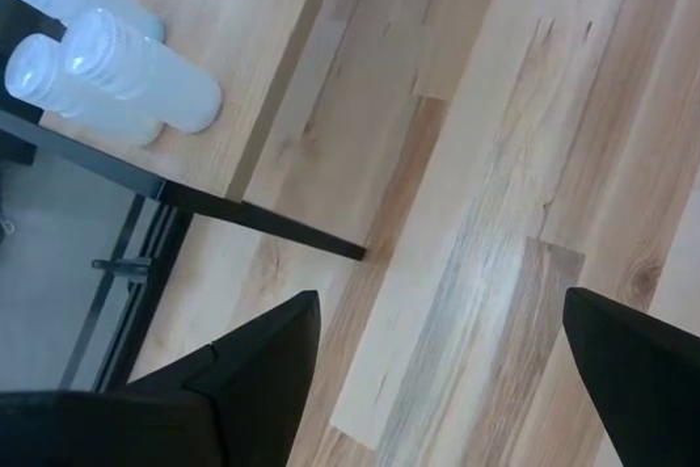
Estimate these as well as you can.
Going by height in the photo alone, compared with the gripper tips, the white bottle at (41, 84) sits higher.
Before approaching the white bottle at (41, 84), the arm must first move 17.4 centimeters left and 5.4 centimeters up.
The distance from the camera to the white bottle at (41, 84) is 19.0 centimeters.
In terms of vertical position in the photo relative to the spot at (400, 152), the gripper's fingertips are further down.
